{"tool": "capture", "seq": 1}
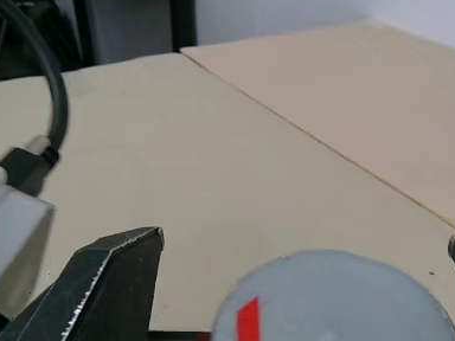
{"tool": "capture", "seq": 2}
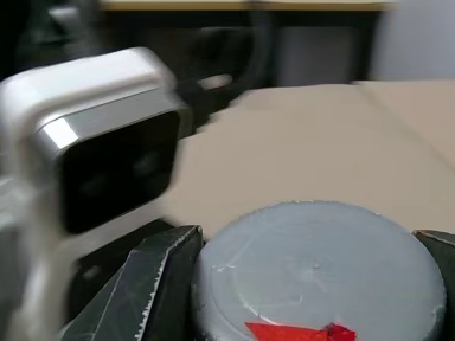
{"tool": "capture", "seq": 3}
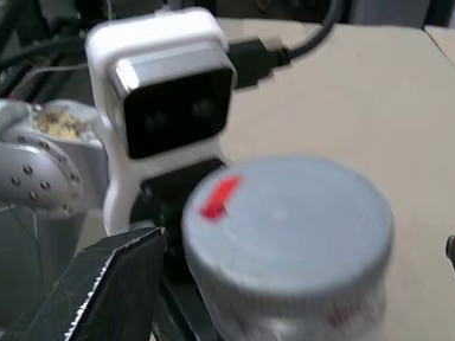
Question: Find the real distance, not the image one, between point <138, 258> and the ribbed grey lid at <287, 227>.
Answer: ~0.036 meters

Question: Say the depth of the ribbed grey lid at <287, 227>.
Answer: Close to 0.106 meters.

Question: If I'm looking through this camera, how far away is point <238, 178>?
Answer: 0.123 meters.

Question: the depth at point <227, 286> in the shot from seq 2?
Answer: 0.082 meters or so.

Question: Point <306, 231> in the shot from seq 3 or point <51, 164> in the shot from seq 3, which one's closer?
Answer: Point <306, 231> in the shot from seq 3 is closer.

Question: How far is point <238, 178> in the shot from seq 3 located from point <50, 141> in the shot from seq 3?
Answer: Around 0.175 meters, point to point.

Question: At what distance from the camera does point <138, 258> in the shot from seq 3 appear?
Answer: Approximately 0.085 meters.

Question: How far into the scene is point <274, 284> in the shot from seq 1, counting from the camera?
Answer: About 0.083 meters.

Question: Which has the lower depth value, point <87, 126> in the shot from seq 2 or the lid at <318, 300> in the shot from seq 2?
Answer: The lid at <318, 300> in the shot from seq 2 is closest.

